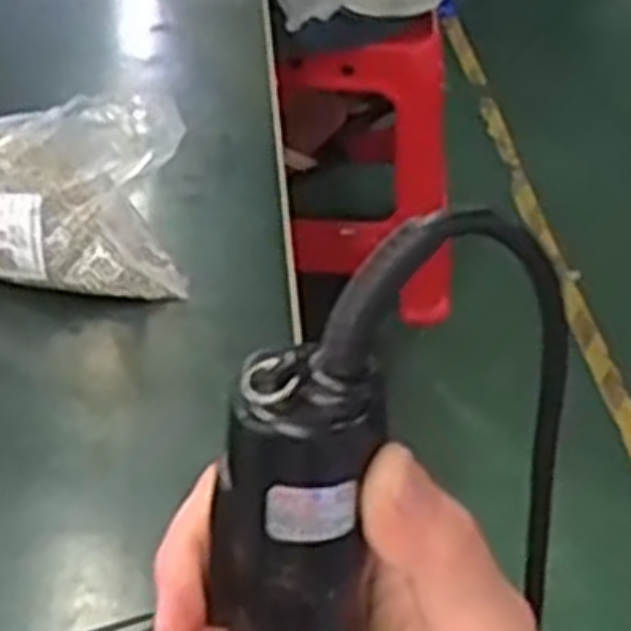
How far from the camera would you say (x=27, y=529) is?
60.8 cm

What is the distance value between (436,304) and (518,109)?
97.4cm

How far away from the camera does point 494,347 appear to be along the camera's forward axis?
177.1 centimetres

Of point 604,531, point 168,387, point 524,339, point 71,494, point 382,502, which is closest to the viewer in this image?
point 382,502

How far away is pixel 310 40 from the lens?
169.5 cm

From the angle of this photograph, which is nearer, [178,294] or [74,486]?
[74,486]

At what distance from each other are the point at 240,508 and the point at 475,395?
150.4 centimetres

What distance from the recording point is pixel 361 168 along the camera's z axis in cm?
198.8

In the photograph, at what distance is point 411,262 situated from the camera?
266mm

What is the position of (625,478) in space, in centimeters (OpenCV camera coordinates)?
(42.9, 22.6, 160.0)

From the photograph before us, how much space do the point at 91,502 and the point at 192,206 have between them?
0.28m

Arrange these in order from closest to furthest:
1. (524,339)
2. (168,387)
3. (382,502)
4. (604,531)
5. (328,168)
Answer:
(382,502)
(168,387)
(604,531)
(524,339)
(328,168)

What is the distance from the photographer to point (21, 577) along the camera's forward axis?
580 mm

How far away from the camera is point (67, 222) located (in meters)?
0.76

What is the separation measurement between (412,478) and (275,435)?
0.120ft

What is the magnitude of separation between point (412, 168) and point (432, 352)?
285 millimetres

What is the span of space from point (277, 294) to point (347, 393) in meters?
0.51

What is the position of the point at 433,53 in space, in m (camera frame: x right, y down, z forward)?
(0.179, -0.397, 1.767)

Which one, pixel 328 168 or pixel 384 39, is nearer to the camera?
pixel 384 39

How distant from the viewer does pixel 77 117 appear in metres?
0.74

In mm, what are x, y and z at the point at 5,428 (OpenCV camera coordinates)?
(-181, 66, 674)

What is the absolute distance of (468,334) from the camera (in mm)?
1793
